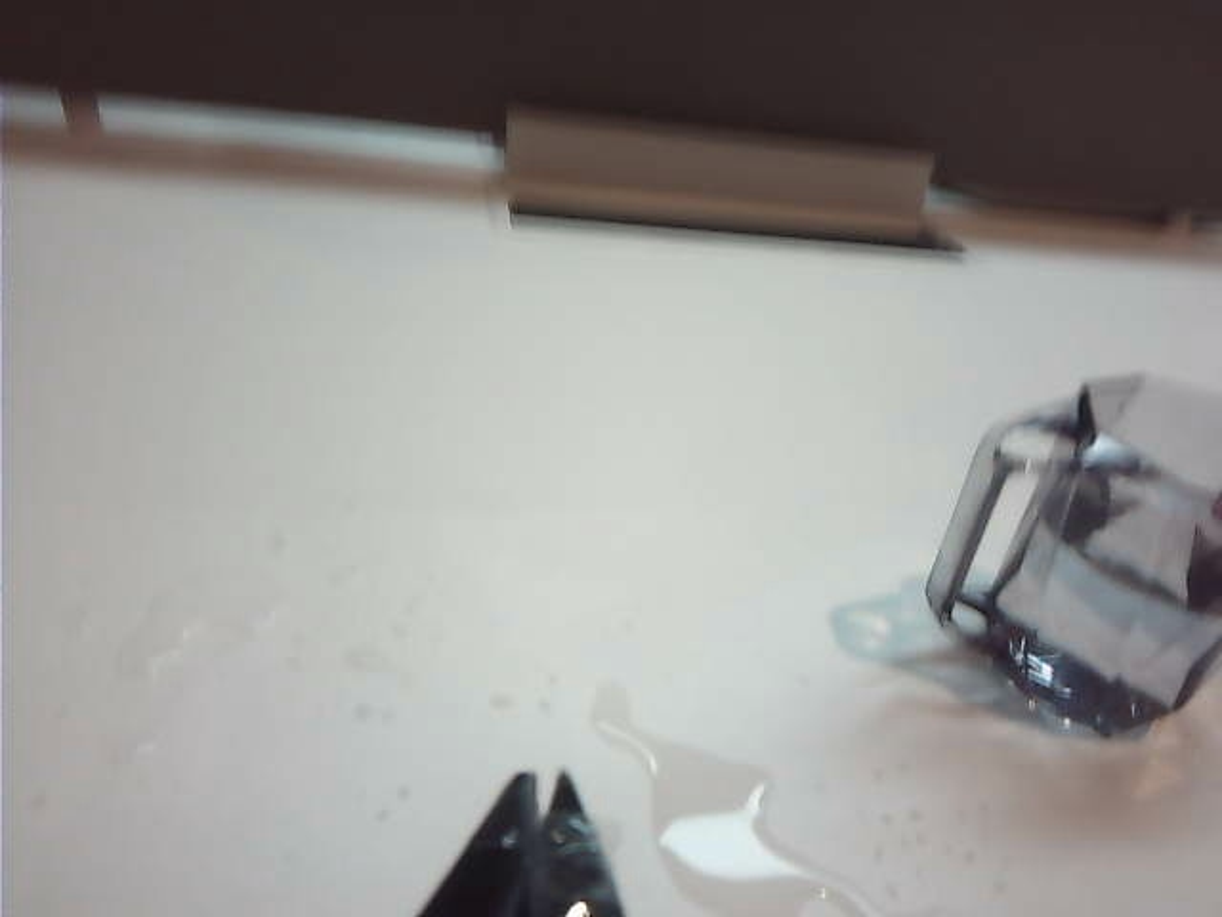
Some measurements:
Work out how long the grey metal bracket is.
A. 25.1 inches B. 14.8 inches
B.
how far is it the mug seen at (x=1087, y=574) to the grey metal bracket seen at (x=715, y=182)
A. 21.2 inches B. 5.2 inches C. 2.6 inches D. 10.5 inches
A.
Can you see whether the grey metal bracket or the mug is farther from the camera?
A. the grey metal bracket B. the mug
A.
